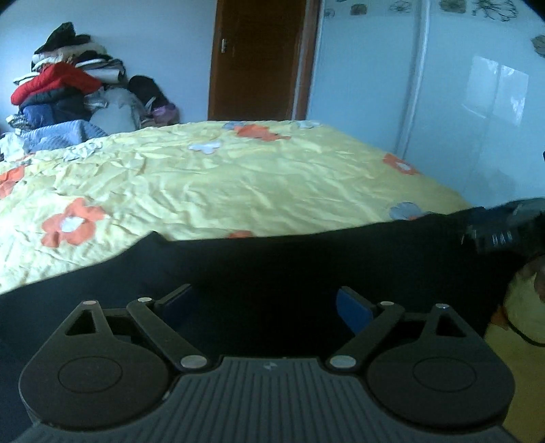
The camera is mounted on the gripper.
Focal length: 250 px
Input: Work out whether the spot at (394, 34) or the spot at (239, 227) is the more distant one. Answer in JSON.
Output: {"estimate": "spot at (394, 34)"}
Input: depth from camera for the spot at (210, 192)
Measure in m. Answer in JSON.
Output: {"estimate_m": 0.313}
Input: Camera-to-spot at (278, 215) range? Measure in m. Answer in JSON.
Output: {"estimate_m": 0.285}
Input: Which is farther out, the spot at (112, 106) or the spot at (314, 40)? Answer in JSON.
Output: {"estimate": "spot at (112, 106)"}
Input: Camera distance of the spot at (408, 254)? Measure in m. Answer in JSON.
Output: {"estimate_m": 0.235}
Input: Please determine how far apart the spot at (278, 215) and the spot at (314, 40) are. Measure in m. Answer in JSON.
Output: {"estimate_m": 1.414}
